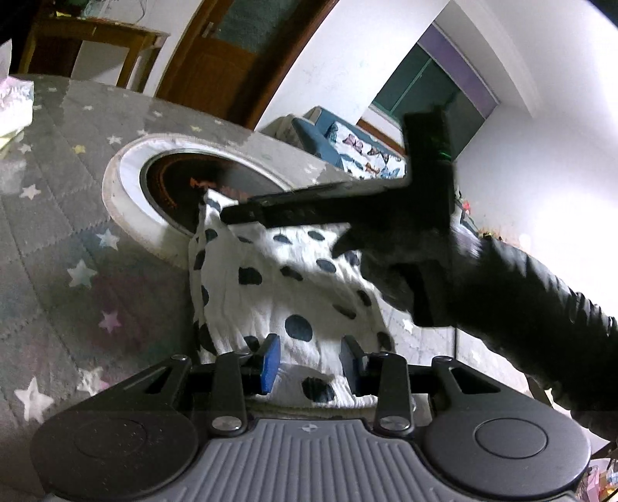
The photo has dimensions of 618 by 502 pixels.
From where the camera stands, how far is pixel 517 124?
2.709 meters

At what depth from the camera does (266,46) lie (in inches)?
70.87

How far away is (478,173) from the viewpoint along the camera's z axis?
10.660 feet

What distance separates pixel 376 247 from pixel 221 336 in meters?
0.128

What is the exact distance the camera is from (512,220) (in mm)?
2742

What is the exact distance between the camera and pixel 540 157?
7.949 feet

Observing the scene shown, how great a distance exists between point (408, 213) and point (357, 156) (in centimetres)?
224.5

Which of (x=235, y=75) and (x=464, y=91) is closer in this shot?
(x=235, y=75)

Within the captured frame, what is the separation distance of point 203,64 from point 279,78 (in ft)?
2.189

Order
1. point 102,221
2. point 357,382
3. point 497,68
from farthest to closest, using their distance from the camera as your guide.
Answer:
point 497,68 → point 102,221 → point 357,382

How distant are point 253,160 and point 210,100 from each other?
6.943ft

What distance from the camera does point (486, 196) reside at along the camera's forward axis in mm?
3107

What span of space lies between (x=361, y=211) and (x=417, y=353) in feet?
0.667

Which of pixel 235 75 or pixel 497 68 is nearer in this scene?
pixel 235 75

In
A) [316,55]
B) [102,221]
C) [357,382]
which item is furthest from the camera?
[316,55]

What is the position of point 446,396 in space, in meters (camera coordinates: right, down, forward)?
(0.037, 0.034, 0.067)

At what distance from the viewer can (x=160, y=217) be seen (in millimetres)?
243

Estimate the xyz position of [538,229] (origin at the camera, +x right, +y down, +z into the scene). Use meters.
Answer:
(2.528, -0.466, 2.420)

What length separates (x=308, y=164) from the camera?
623 millimetres

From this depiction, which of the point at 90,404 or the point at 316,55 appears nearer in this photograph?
the point at 90,404

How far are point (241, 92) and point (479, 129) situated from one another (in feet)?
10.921

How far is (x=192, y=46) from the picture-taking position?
1587 millimetres

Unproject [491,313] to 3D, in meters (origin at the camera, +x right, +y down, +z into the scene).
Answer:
(0.162, 0.038, 0.218)
